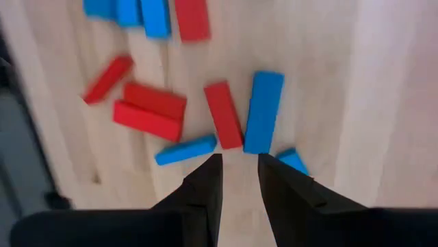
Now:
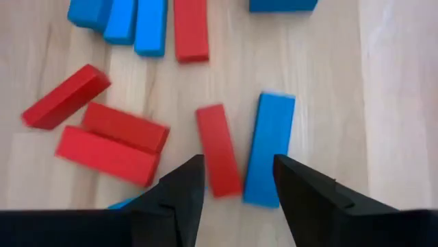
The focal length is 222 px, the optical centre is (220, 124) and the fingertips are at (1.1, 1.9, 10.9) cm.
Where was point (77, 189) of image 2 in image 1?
[133, 141]
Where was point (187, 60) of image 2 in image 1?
[192, 39]
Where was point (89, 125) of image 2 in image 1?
[129, 100]
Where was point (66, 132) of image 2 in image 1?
[116, 107]
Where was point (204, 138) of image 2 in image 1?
[212, 110]
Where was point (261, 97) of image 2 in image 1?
[255, 76]
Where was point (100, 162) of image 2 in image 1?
[144, 127]
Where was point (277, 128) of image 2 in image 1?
[268, 101]
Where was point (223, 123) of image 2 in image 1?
[227, 97]
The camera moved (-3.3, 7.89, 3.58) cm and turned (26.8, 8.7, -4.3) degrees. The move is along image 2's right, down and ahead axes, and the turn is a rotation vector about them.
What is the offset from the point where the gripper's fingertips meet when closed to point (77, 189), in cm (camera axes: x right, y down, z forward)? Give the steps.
Match in image 1: (133, 141)
Lens distortion: small
Corrected for the turn = (133, 141) rotated by (-26.8, -8.7, 4.3) degrees = (66, 255)
Shift in y = 255 − 189 = 66 px
Pixels from centre = 255 − 124 = 131 px
Depth = (focal length × move down − pixels from centre × move ahead) / shift = (222 × 7.89 − 131 × 3.58) / 66 = (1751.58 − 468.98) / 66 = 1282.6 / 66 = 19.4 cm
Right of the camera ≈ -12.6 cm
Down from the camera ≈ 5.8 cm
Offset = (right, down, depth) − fingertips = (-12.6, 5.8, 19.4) − (1.1, 1.9, 10.9) = (-13.7, 3.9, 8.5) cm
Between the fingers? no
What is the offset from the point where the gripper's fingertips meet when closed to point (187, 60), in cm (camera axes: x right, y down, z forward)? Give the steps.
Match in image 1: (192, 39)
Lens distortion: small
Corrected for the turn = (192, 39) rotated by (-26.8, -8.7, 4.3) degrees = (162, 143)
Shift in y = 143 − 60 = 83 px
Pixels from centre = 143 − 124 = 19 px
Depth = (focal length × move down − pixels from centre × move ahead) / shift = (222 × 7.89 − 19 × 3.58) / 83 = (1751.58 − 68.02) / 83 = 1683.56 / 83 = 20.3 cm
Right of the camera = (x − centre x) × depth / focal length = (187 − 220) × 20.3 / 222 = -3.0 cm
Down from the camera = (y − centre y) × depth / focal length = (60 − 124) × 20.3 / 222 = -5.9 cm
Offset = (right, down, depth) − fingertips = (-3.0, -5.9, 20.3) − (1.1, 1.9, 10.9) = (-4.1, -7.8, 9.4) cm
Between the fingers? no
